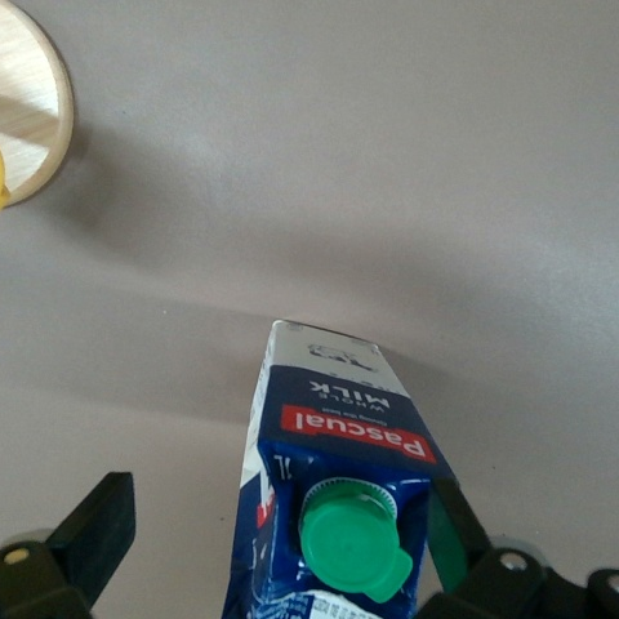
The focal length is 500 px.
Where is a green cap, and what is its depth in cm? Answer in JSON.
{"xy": [351, 548], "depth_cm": 15.5}
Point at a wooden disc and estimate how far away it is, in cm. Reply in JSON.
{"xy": [7, 70], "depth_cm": 30.2}
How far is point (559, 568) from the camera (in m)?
0.396
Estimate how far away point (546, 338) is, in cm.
35.9
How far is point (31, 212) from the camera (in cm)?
32.8
